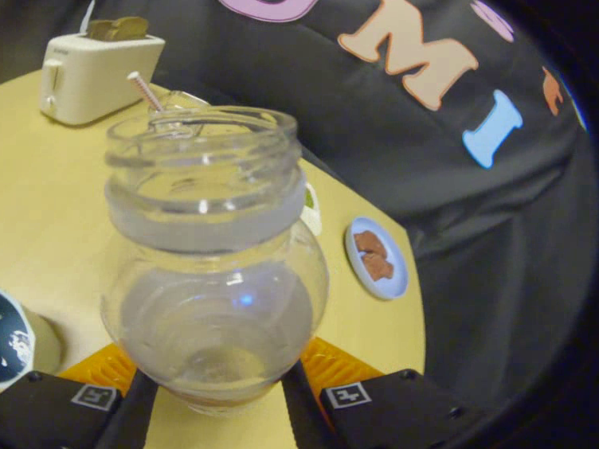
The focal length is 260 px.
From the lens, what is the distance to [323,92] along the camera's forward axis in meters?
0.617

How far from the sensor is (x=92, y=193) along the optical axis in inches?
10.10

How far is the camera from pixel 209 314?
68 millimetres

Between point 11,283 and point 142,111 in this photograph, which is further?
point 142,111

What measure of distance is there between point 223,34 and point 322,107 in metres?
0.359

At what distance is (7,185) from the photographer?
0.548 ft

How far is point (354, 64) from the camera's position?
1.797 feet

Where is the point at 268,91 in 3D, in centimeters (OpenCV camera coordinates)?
(-6.1, -41.3, 62.5)

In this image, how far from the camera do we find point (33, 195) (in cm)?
19.2

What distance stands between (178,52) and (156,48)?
279mm

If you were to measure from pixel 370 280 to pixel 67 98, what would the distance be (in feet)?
2.053

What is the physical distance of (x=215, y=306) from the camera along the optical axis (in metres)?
0.069

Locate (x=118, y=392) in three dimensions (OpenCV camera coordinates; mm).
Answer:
(-58, 71, 57)

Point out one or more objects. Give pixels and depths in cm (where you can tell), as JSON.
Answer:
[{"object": "orange ribbed coaster", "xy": [339, 368], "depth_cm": 9.9}, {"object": "blue plate", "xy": [377, 257], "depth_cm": 53.4}, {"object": "cream toaster", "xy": [95, 73], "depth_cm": 23.4}, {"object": "striped straw", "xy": [146, 91]}, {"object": "clear glass bottle", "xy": [213, 248]}]

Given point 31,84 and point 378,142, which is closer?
point 31,84

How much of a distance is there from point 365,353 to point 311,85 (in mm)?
697

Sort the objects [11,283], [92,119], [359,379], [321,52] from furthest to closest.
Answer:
[321,52] → [92,119] → [11,283] → [359,379]

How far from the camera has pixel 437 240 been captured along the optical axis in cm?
86.5
